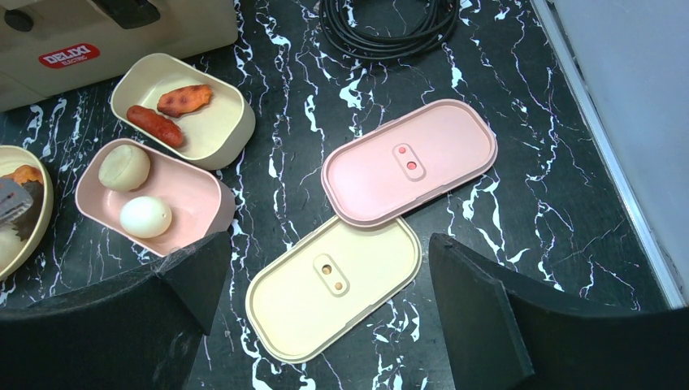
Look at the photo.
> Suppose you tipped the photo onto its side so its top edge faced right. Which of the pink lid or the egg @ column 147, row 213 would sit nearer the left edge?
the egg
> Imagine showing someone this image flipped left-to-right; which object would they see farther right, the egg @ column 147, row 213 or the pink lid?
the egg
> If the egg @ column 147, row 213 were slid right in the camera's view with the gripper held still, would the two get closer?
yes
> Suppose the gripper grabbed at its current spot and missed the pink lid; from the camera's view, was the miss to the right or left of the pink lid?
left
